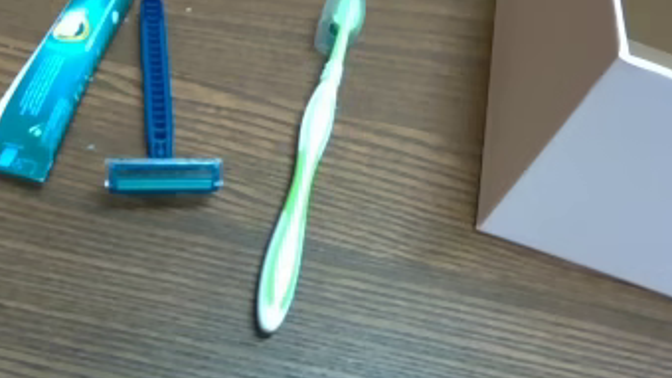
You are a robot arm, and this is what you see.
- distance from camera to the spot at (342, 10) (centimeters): 31
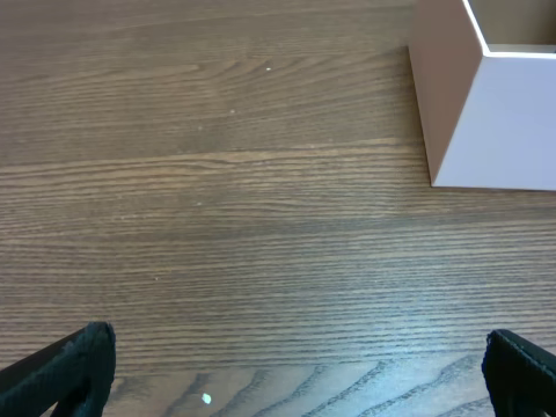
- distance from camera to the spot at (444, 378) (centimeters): 18
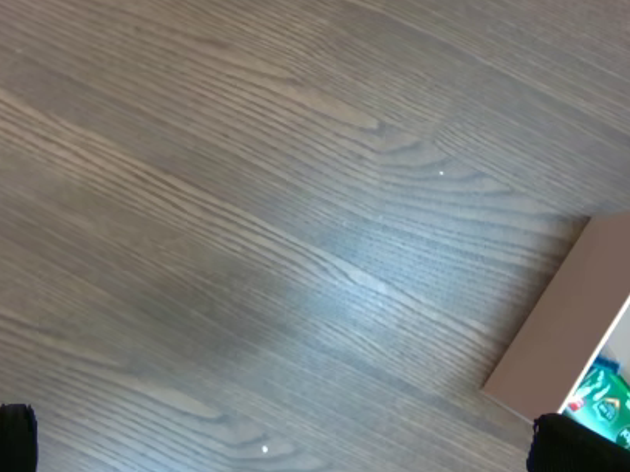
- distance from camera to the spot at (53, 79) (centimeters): 42
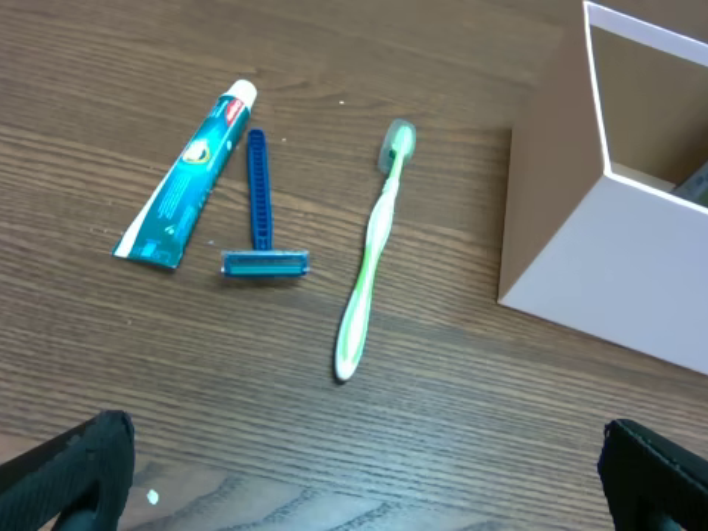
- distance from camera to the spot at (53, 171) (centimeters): 27
